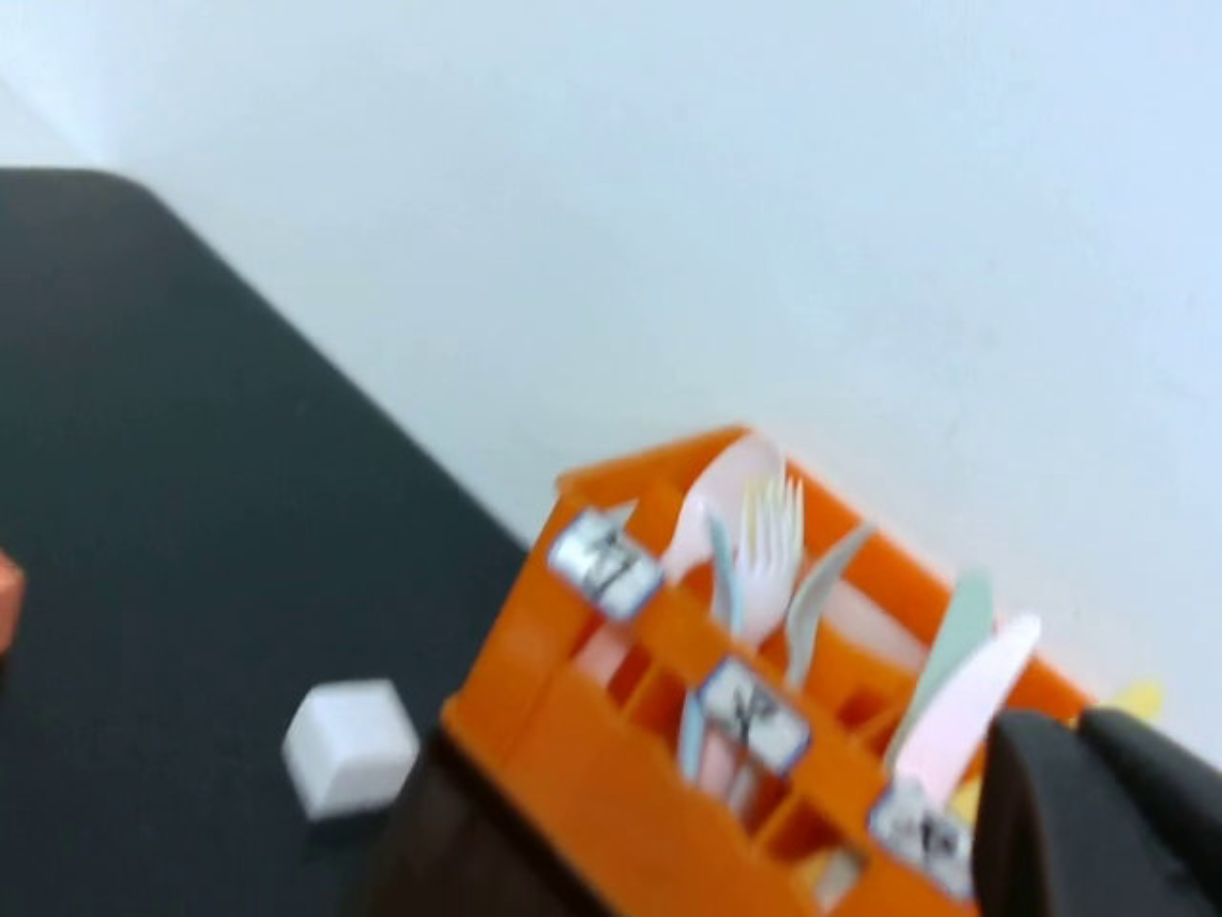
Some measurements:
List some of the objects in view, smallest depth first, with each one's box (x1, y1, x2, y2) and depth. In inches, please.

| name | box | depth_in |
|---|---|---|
| white plastic fork | [697, 478, 804, 799] | 15.8 |
| white cube | [283, 680, 418, 820] | 16.1 |
| orange utensil holder | [443, 428, 1088, 917] | 16.6 |

